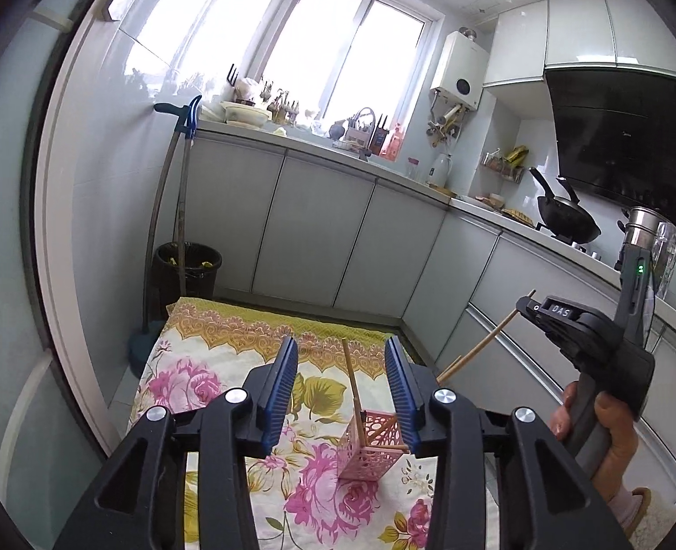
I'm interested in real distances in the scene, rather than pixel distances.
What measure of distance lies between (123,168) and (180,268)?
1.072ft

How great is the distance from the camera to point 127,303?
65.6 centimetres

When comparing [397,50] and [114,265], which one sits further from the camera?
[397,50]

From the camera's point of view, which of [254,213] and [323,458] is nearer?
[323,458]

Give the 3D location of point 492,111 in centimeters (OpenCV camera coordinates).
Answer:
(97.4, -104.4, 131.5)

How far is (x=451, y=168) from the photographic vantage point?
5.326ft

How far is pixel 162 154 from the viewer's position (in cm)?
67.4

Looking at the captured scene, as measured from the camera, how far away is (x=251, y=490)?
0.898ft

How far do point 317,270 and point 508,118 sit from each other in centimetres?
159.3

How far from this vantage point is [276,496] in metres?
0.277

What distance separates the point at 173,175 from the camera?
0.847 metres

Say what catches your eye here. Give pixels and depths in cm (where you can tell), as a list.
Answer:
- black waste bin (188, 270)
- floral cloth (201, 381): 41.4 cm
- held chopstick (485, 341)
- pink perforated holder (370, 449): 30.0 cm
- wok (566, 217): 77.4 cm
- mop handle (181, 199): 61.1 cm

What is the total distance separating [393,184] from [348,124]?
0.682 m

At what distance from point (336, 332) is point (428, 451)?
0.658m

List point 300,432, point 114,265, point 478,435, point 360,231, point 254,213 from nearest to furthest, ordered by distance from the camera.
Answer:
point 478,435, point 300,432, point 114,265, point 254,213, point 360,231

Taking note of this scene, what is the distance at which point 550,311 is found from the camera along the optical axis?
0.168 meters

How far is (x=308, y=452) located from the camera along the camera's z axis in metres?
0.368

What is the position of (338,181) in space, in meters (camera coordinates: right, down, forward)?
(0.000, -0.390, 1.096)
